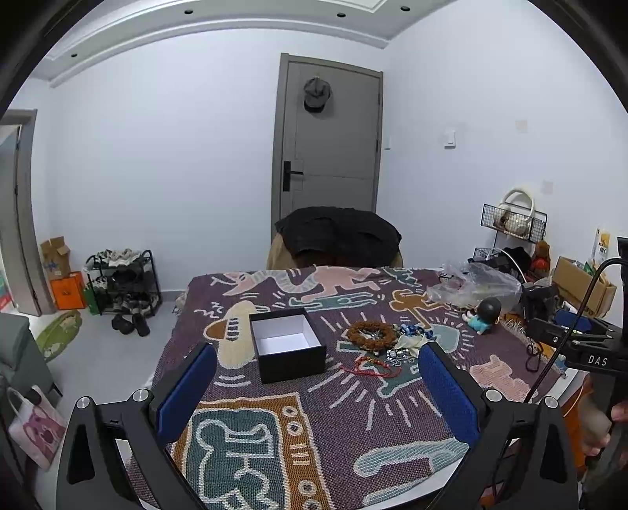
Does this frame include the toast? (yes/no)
no
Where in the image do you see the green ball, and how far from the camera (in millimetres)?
I can't find the green ball in this picture.
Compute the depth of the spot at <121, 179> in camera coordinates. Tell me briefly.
1349 millimeters or so.
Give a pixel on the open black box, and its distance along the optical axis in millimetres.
<287, 343>, 433 millimeters
